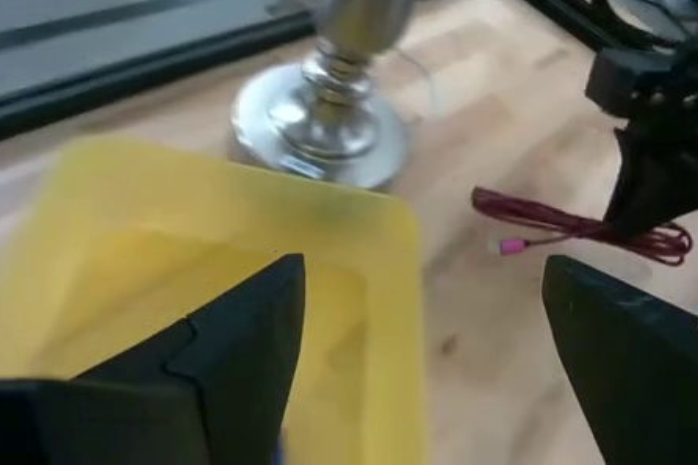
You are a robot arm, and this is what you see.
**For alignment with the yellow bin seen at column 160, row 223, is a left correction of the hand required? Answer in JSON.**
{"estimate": true}

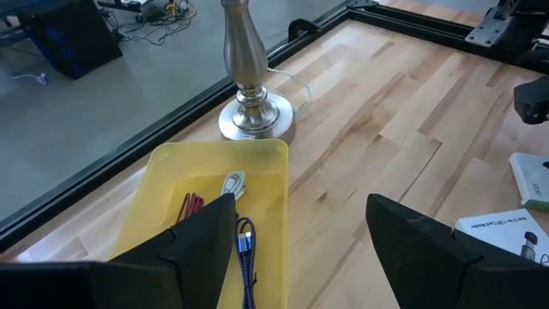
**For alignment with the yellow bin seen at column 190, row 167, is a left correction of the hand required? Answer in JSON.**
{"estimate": true}

